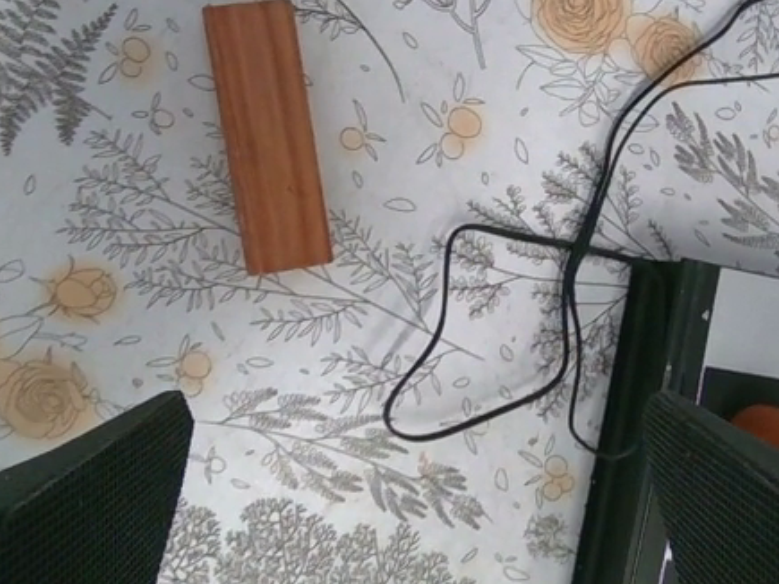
Operator: Is the wooden block at (265, 137) narrow enough for a parallel gripper with a 4 centimeters stroke?
Robot: yep
Operator: Horizontal centring check: should the wooden block at (265, 137) move left or right, with the camera held still?
Robot: right
